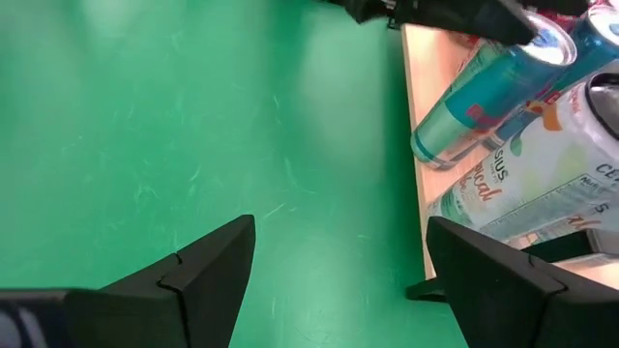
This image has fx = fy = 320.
delta to the can @ (x=506, y=72) (gripper frame) (metres): right 0.119, up 0.047, forward 0.124
